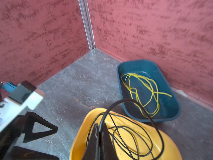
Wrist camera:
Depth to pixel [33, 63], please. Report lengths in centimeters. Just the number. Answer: 44.7
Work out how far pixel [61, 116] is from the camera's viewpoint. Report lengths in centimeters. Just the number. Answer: 35.1
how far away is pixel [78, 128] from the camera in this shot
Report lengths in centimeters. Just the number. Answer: 32.2
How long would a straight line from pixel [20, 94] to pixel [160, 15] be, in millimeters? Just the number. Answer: 413
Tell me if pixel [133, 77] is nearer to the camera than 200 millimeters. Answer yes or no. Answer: no
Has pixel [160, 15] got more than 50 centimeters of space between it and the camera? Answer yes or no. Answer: no
